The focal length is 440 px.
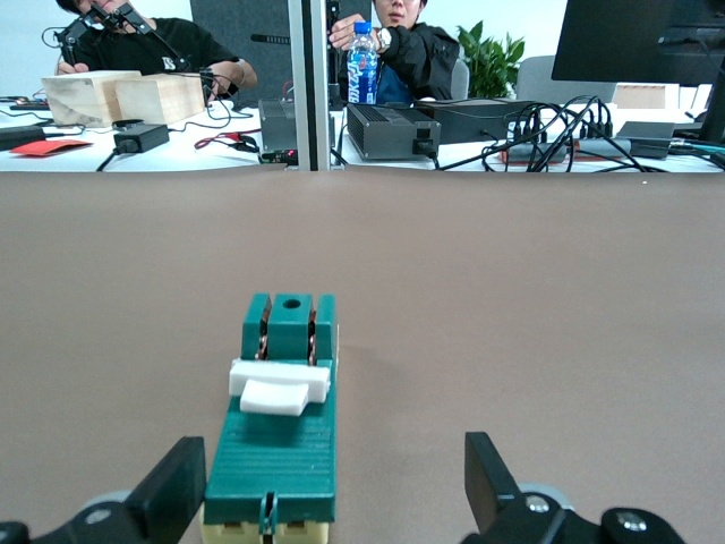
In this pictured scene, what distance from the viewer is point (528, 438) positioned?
0.198m

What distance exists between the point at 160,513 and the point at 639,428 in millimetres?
202

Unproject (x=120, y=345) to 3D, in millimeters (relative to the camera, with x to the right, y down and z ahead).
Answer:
(-145, 40, 258)

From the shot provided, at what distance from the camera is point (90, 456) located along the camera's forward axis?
18.9 cm

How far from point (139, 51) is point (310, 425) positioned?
1.849m

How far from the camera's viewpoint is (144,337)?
10.48 inches

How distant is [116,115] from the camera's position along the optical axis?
965 mm

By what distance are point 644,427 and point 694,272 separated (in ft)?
0.672

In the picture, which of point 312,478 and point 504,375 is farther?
point 504,375

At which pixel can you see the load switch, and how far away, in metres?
(278, 442), 0.159 metres

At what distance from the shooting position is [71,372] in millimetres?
237

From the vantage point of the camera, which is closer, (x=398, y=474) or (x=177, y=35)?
(x=398, y=474)

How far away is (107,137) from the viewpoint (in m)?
0.832

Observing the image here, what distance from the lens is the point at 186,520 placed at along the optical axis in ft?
0.437

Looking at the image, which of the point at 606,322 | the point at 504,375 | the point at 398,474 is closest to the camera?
the point at 398,474

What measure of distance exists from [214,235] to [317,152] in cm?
20.6

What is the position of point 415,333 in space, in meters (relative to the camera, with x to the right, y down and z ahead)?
(0.030, 0.035, 0.269)

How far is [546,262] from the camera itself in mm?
359
